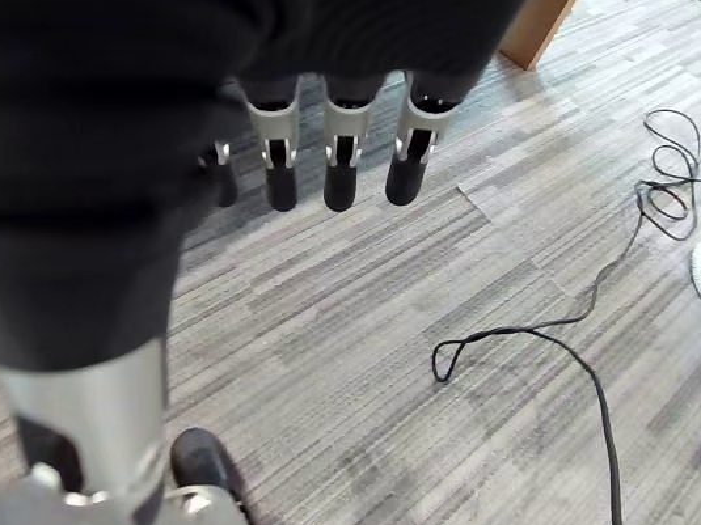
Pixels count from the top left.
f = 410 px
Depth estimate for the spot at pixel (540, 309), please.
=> Approx. 68.3 cm
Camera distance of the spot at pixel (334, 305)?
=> Approx. 63.6 cm
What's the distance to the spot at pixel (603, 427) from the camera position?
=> Approx. 59.3 cm
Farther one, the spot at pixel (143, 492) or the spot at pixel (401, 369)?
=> The spot at pixel (401, 369)
